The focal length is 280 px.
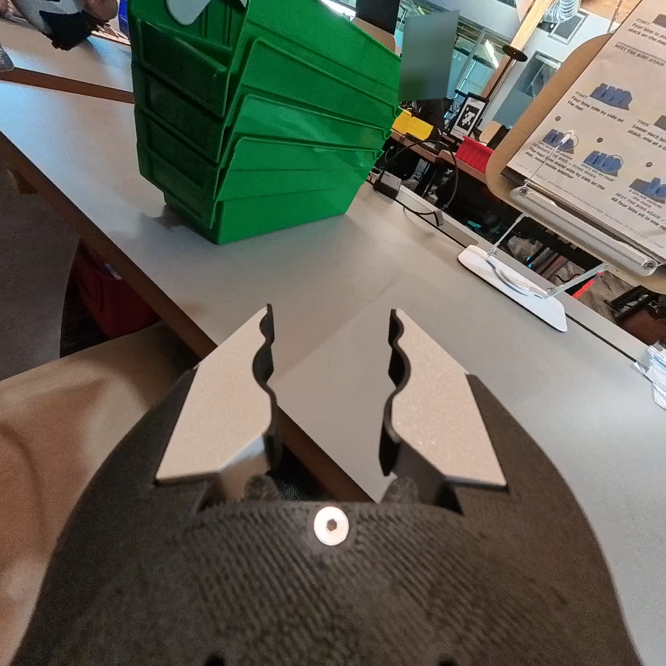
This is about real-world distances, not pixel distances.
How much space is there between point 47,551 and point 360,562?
0.778 ft

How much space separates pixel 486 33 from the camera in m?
4.963

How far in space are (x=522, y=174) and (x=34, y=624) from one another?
1.889ft

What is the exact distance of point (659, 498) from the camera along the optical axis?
27.5cm

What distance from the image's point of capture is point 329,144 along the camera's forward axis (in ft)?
0.981

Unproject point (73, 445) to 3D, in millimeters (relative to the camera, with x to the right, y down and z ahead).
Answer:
(-193, 83, 207)

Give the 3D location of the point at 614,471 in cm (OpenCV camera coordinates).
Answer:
(27.8, 13.7, 27.6)

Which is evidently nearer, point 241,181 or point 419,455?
point 419,455

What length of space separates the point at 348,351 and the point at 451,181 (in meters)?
2.118

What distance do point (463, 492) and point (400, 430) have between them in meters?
0.019

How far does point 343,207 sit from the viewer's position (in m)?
0.445

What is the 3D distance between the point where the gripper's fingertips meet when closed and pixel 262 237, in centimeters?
20.9

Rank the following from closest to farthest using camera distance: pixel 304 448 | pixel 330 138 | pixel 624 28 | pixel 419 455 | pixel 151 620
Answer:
pixel 151 620 → pixel 419 455 → pixel 304 448 → pixel 330 138 → pixel 624 28

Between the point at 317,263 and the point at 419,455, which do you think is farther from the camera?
the point at 317,263

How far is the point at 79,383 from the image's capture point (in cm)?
24.2

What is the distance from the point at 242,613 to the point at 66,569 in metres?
0.033

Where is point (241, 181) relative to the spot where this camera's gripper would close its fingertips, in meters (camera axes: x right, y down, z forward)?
(-0.077, -0.113, 0.081)

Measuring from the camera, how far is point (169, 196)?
257mm

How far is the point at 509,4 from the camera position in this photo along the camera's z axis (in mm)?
4637

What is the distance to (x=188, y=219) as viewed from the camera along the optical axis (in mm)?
279

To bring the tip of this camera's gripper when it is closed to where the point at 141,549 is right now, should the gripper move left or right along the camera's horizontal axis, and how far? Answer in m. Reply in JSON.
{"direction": "left", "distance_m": 0.034}

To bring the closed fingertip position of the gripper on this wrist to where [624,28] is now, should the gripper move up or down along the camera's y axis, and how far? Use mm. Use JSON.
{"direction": "up", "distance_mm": 395}

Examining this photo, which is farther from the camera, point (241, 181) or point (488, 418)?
point (241, 181)

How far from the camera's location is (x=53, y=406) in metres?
0.221

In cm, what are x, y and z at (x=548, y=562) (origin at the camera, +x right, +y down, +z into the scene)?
(3.8, 4.0, 4.9)

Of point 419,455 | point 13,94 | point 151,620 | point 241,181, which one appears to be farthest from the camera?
point 13,94

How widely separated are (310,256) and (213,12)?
21.0 centimetres
